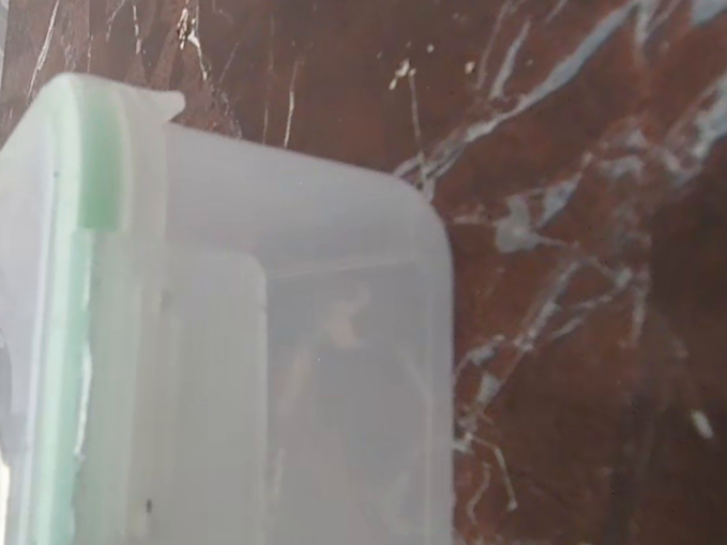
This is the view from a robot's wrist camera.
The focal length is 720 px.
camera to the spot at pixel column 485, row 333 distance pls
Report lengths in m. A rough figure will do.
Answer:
0.13 meters
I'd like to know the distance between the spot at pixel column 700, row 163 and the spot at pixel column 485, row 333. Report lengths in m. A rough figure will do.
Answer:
0.04 meters
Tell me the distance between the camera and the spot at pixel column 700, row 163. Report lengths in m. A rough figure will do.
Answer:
0.11 meters
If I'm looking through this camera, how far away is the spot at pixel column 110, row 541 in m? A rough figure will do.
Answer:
0.08 meters
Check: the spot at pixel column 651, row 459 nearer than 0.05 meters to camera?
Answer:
no
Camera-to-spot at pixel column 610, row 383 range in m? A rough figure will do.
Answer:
0.12 meters
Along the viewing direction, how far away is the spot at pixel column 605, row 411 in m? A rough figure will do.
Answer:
0.12 meters
